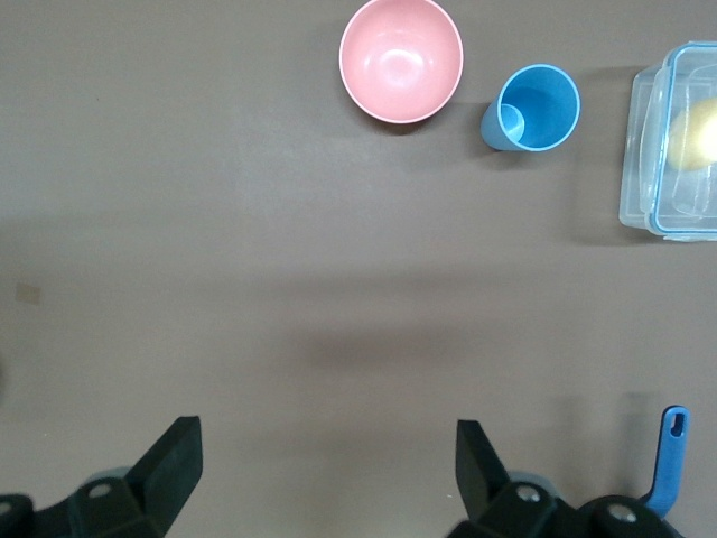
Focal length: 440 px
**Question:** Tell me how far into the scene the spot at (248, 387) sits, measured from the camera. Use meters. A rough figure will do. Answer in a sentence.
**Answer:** Measured from the camera, the spot at (248, 387) is 0.57m away.

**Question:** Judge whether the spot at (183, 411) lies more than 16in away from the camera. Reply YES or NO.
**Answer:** YES

